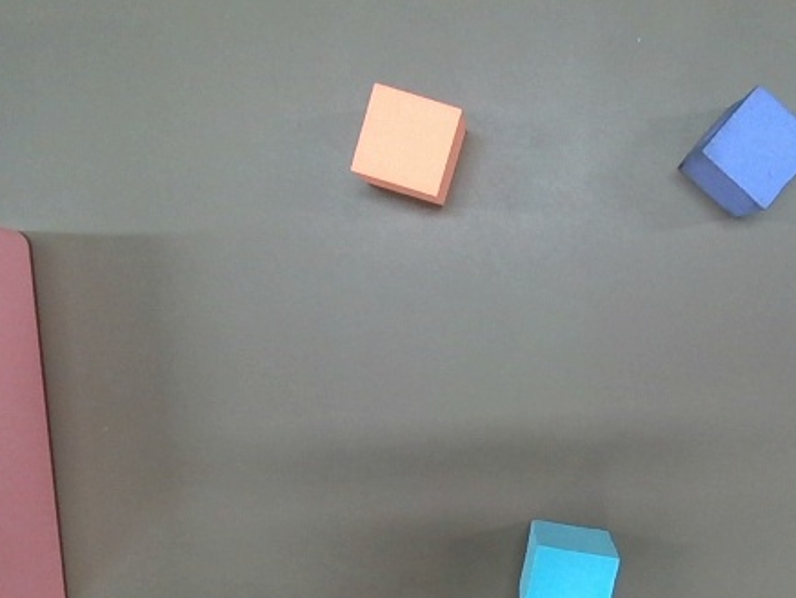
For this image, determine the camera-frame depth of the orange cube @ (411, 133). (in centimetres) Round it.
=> Around 45 centimetres.
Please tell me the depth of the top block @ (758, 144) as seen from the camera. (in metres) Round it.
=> Around 0.46 metres.
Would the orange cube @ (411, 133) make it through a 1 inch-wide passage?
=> No.
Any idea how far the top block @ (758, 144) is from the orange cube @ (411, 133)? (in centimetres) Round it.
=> Around 23 centimetres.
